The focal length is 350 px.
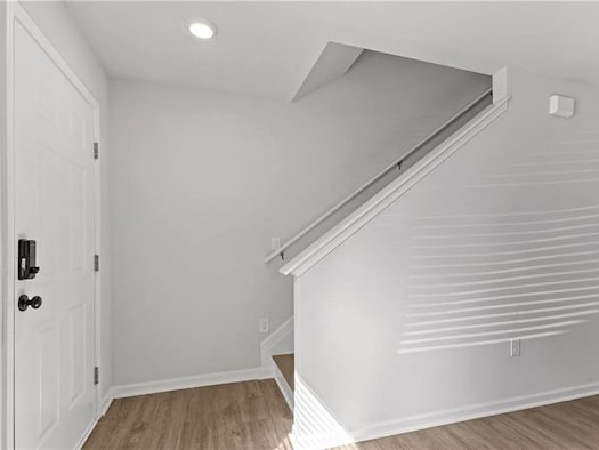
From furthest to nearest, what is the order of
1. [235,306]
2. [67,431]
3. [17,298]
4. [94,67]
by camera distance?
1. [235,306]
2. [94,67]
3. [67,431]
4. [17,298]

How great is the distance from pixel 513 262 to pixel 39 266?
8.83ft

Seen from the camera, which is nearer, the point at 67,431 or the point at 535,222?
the point at 67,431

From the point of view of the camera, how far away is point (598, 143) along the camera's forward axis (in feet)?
8.35

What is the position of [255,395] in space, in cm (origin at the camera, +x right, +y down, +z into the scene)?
(-32, 123, 250)

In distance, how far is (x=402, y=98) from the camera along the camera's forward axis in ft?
10.3

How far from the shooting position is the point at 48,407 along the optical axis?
5.21 ft

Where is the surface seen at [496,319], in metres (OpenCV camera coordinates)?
(1.31, 0.62, 2.25)

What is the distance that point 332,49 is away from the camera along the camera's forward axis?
239 cm

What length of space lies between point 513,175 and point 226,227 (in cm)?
212

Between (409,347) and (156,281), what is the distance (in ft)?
6.04

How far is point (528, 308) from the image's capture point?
7.66ft

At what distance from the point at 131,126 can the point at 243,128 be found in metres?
0.82

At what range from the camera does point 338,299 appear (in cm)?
195

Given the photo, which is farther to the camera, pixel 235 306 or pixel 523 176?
pixel 235 306

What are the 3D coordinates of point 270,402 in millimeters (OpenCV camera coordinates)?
(-195, 1225, 2393)

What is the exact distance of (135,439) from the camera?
2.01 metres

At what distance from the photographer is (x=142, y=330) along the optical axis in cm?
259

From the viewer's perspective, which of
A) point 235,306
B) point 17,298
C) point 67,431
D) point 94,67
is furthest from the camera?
point 235,306

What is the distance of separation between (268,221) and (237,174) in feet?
1.48

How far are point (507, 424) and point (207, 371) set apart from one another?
2.09 metres

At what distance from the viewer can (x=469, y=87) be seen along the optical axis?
3321 millimetres

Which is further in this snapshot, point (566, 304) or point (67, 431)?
point (566, 304)
